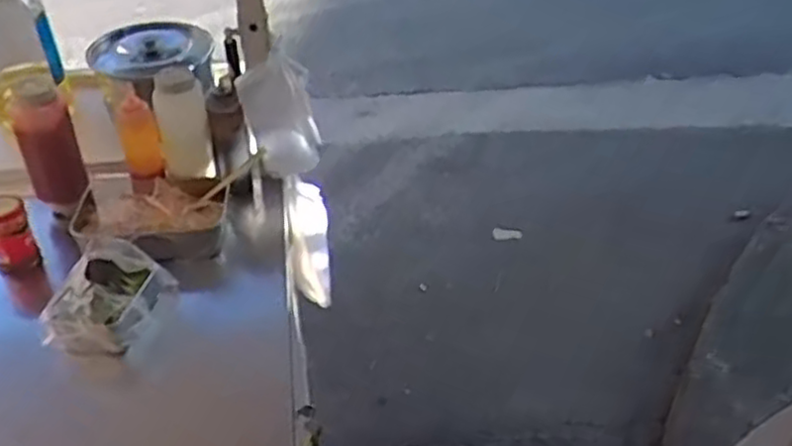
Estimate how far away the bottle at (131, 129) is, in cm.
117.5
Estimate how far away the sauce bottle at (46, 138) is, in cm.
115.0
